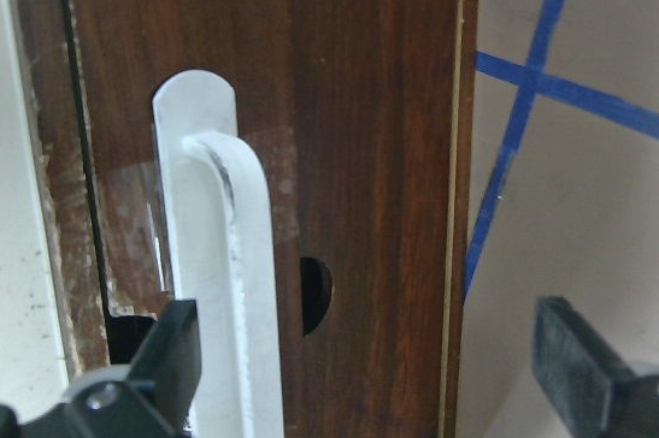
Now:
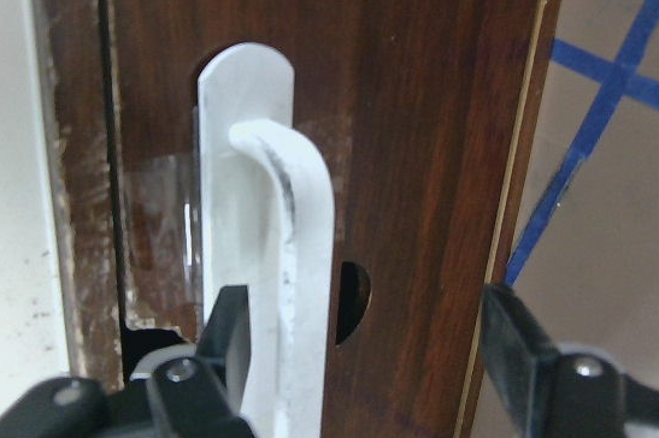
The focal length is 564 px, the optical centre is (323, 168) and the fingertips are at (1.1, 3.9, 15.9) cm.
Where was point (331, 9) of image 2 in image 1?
[263, 38]
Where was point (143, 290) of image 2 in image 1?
[121, 281]
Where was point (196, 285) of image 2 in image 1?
[167, 276]
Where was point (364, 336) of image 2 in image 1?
[332, 327]
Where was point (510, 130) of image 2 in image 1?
[447, 135]
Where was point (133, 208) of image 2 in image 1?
[107, 210]
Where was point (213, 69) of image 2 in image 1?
[164, 92]
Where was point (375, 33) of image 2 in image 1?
[305, 56]
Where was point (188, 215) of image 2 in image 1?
[155, 215]
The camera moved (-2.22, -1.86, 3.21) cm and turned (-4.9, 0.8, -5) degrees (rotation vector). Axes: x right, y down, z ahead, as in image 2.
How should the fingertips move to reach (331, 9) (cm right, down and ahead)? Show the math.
Match in image 1: (263, 38)
Lens distortion: small
Without the rotation = (263, 38) rotated by (4.9, -0.8, 5) degrees = (267, -19)
Shift in x = 267 - 331 = -64 px
Pixels from centre = 267 - 323 = -56 px
Depth = (focal length * move right - pixels from centre * move ahead) / shift = (564 * (-2.22) - (-56) * 3.21) / (-64) = (-1252.08 - (-179.76)) / (-64) = -1072.32 / (-64) = 16.8 cm
Right of the camera = (x - centre x) * depth / focal length = (331 - 323) * 16.8 / 564 = 0.2 cm
Down from the camera = (y - centre y) * depth / focal length = (9 - 168) * 16.8 / 564 = -4.7 cm
Offset = (right, down, depth) - fingertips = (0.2, -4.7, 16.8) - (1.1, 3.9, 15.9) = (-0.9, -8.6, 0.9) cm
Between the fingers? no
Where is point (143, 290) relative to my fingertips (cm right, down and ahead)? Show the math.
Match in image 1: (121, 281)
Lens distortion: small
Without the rotation = (121, 281) rotated by (4.9, -0.8, 5) degrees = (108, 214)
Shift in y = 214 - 290 = -76 px
Pixels from centre = 214 - 168 = 46 px
Depth = (focal length * move down - pixels from centre * move ahead) / shift = (564 * (-1.86) - 46 * 3.21) / (-76) = (-1049.04 - 147.66) / (-76) = -1196.7 / (-76) = 15.7 cm
Right of the camera = (x - centre x) * depth / focal length = (143 - 323) * 15.7 / 564 = -5.0 cm
Down from the camera = (y - centre y) * depth / focal length = (290 - 168) * 15.7 / 564 = 3.4 cm
Offset = (right, down, depth) - fingertips = (-5.0, 3.4, 15.7) - (1.1, 3.9, 15.9) = (-6.1, -0.5, -0.2) cm
Between the fingers? no
